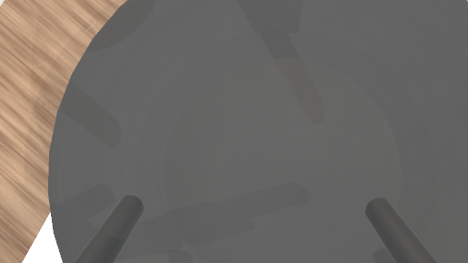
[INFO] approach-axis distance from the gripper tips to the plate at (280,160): 27 mm
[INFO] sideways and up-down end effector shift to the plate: Right: 15 mm, up: 7 mm
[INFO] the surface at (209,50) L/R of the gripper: Left
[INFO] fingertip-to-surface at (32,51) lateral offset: Left: 128 mm
